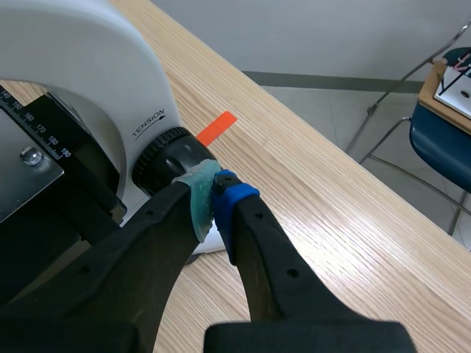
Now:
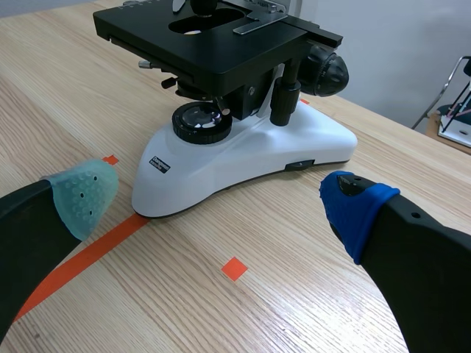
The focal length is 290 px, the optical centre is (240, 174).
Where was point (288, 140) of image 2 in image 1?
hidden
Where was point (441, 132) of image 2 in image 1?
[438, 95]
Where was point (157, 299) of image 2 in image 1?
out of view
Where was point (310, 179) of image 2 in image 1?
[199, 269]
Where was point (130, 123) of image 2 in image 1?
out of view
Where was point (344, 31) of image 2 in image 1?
out of view
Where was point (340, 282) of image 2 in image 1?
out of view
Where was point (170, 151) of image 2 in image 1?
out of view
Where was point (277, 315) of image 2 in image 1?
out of view
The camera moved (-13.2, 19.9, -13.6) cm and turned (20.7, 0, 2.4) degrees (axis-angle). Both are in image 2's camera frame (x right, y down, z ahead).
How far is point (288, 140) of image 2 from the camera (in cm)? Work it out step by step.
Same point in image 1: hidden, so can't triangulate
Depth by eye: about 34.7 cm
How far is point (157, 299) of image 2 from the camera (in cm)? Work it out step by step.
Same point in image 1: out of view, so can't triangulate
Depth by eye: about 26.0 cm
